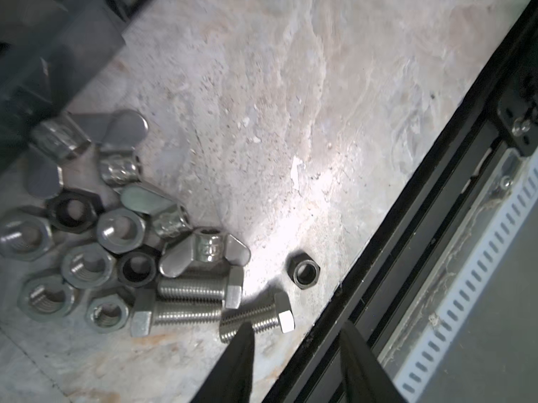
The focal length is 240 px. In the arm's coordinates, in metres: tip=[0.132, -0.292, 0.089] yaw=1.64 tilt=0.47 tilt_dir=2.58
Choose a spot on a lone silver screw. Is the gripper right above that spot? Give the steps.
Lone silver screw: at (270, 314)
Going straight down, the gripper lands at: (261, 259)
Gap right in the picture ≈ 0.004 m
Gap up in the picture ≈ -0.031 m
Picture right, in the arm's axes = (cos(yaw), sin(yaw)) = (cos(1.64), sin(1.64)) = (-0.069, 0.998)
Picture up, in the arm's axes = (-sin(yaw), cos(yaw)) = (-0.998, -0.069)
Move = gap right × picture right + gap up × picture up = 0.004 × (-0.069, 0.998) + (-0.031) × (-0.998, -0.069) = (0.031, 0.006) m
Target = tip + move = (0.132, -0.292) + (0.031, 0.006) = (0.163, -0.286) m
Length of the move = √(0.031² + 0.006²) = 0.032 m
Lined up (within 0.02 m)? 0.032 ≥ 0.02, so no
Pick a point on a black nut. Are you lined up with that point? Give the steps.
Black nut: at (306, 270)
Going straight down, the gripper lands at: (261, 259)
Gap right in the picture ≈ 0.033 m
Gap up in the picture ≈ -0.010 m
Picture right, in the arm's axes = (cos(yaw), sin(yaw)) = (cos(1.64), sin(1.64)) = (-0.069, 0.998)
Picture up, in the arm's axes = (-sin(yaw), cos(yaw)) = (-0.998, -0.069)
Move = gap right × picture right + gap up × picture up = 0.033 × (-0.069, 0.998) + (-0.010) × (-0.998, -0.069) = (0.008, 0.034) m
Target = tip + move = (0.132, -0.292) + (0.008, 0.034) = (0.140, -0.258) m
Length of the move = √(0.008² + 0.034²) = 0.035 m
Lined up (within 0.02 m)? 0.035 ≥ 0.02, so no
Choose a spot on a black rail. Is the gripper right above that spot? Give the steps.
Black rail: at (386, 272)
Going straight down, the gripper lands at: (261, 259)
Gap right in the picture ≈ 0.110 m
Gap up in the picture ≈ -0.023 m
Picture right, in the arm's axes = (cos(yaw), sin(yaw)) = (cos(1.64), sin(1.64)) = (-0.069, 0.998)
Picture up, in the arm's axes = (-sin(yaw), cos(yaw)) = (-0.998, -0.069)
Move = gap right × picture right + gap up × picture up = 0.110 × (-0.069, 0.998) + (-0.023) × (-0.998, -0.069) = (0.015, 0.111) m
Target = tip + move = (0.132, -0.292) + (0.015, 0.111) = (0.147, -0.181) m
Length of the move = √(0.015² + 0.111²) = 0.112 m
Lined up (within 0.02 m)? 0.112 ≥ 0.02, so no
